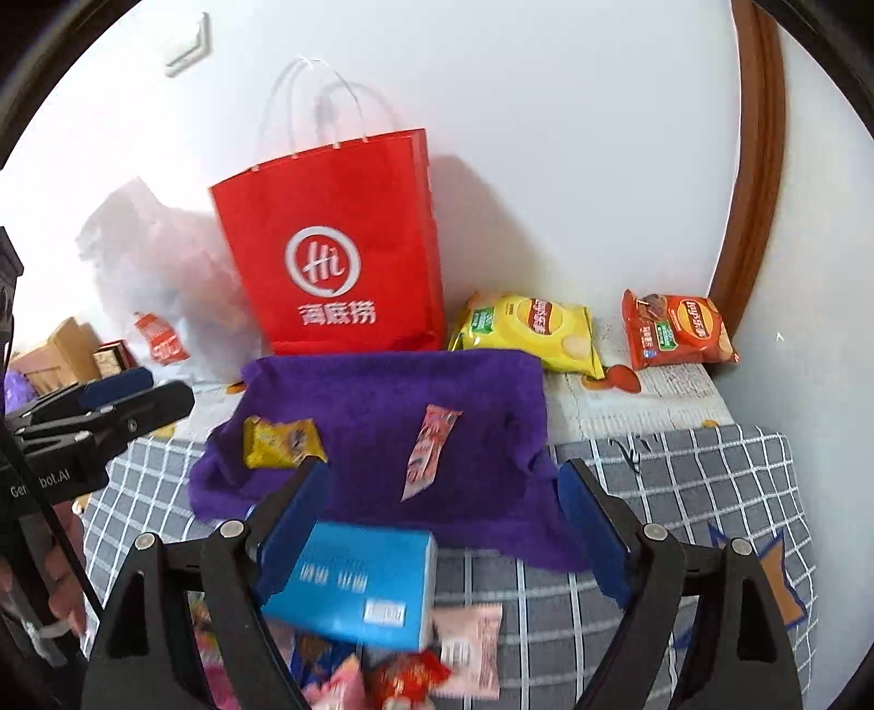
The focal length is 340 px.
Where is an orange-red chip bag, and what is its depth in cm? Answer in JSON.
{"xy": [666, 329], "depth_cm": 38.6}
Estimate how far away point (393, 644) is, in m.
0.160
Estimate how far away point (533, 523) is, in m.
0.231
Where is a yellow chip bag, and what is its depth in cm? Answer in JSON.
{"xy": [550, 331], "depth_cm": 40.0}
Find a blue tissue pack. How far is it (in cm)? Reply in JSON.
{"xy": [359, 585], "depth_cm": 18.6}
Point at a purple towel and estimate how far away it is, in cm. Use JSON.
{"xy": [490, 496], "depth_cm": 28.3}
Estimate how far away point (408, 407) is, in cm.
36.9
